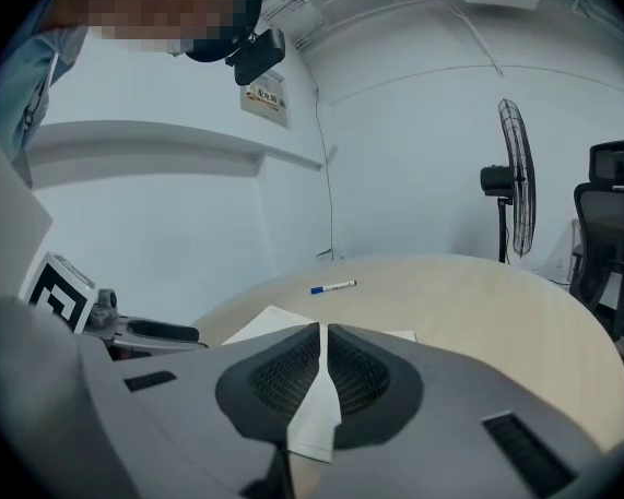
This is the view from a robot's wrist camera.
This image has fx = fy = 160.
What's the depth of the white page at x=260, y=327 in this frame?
Depth: 30.3 cm.
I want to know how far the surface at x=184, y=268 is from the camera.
Estimated at 69.6 cm.
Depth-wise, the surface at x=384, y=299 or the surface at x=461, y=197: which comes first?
The surface at x=384, y=299 is closest.
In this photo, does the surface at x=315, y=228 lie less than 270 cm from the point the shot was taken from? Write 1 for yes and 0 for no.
1
